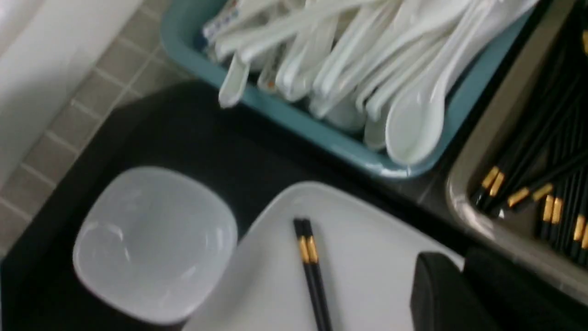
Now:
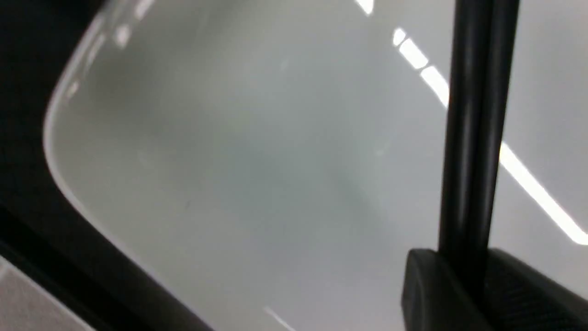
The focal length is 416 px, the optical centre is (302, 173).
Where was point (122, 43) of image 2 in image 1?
out of view
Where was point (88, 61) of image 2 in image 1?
out of view
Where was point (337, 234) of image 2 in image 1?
out of view
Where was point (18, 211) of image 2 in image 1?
out of view
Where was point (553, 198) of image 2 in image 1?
out of view
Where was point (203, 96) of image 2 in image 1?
out of view
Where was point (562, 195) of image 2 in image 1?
out of view
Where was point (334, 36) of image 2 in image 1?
[283, 317]
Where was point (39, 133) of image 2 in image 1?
out of view
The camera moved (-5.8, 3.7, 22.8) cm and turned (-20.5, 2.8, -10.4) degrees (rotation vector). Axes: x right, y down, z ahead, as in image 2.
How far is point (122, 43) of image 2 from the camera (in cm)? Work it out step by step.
Match in image 1: out of view, so can't triangulate
Estimated depth ≈ 16.0 cm
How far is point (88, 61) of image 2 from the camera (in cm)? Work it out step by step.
Match in image 1: out of view, so can't triangulate
Estimated depth ≈ 16.3 cm
